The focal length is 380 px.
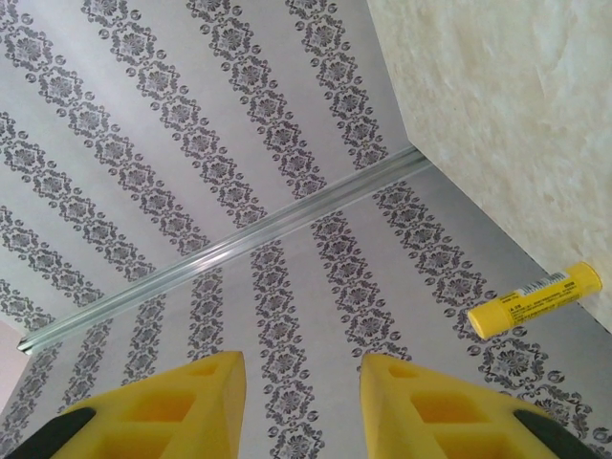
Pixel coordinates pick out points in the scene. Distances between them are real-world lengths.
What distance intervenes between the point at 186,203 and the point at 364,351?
437 mm

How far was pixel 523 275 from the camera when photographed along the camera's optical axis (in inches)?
18.93

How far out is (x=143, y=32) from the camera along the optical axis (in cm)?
55.7

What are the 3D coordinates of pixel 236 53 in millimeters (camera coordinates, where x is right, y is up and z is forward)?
(-100, 284, 592)

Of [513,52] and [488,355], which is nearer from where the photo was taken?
[513,52]

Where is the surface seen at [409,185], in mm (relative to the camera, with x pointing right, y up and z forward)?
(207, 88, 706)

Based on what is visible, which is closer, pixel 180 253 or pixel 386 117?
pixel 386 117

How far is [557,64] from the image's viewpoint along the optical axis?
239mm

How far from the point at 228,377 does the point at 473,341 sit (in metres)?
0.447

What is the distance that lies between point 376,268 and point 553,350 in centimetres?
25.8

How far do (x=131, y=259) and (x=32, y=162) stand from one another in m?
0.252

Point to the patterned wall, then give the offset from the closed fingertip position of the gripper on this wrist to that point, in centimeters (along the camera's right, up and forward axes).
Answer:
[142,143], offset (-27.3, 18.9, 55.7)

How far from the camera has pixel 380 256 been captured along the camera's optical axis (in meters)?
0.612

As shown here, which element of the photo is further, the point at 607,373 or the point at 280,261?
the point at 280,261

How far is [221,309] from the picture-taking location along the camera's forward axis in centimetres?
68.4

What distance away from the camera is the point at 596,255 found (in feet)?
0.963

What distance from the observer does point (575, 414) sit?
0.358 m

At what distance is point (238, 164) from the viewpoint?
0.702 m
